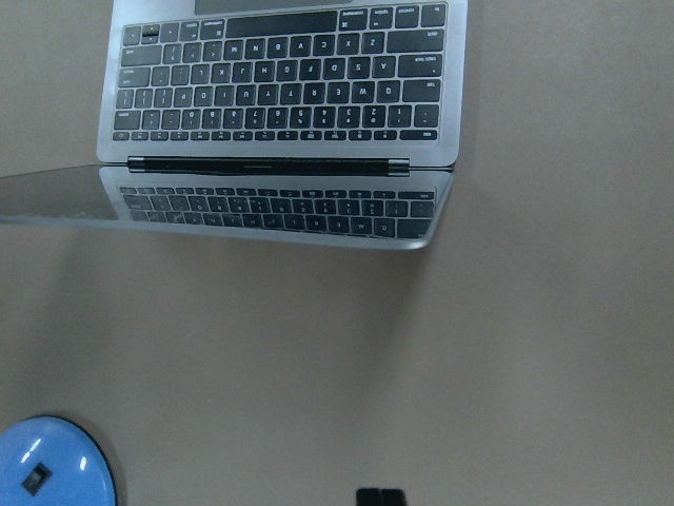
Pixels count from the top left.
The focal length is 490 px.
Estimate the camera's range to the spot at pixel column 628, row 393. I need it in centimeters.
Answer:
Approx. 31.1 cm.
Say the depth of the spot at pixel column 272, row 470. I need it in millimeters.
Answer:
Approx. 368 mm.
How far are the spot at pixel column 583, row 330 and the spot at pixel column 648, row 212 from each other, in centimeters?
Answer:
Approx. 8.7 cm.
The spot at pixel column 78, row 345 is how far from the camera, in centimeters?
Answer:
Approx. 42.2 cm.
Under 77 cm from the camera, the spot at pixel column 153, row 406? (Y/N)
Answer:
Y.
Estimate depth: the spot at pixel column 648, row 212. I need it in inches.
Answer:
Approx. 12.4 in.
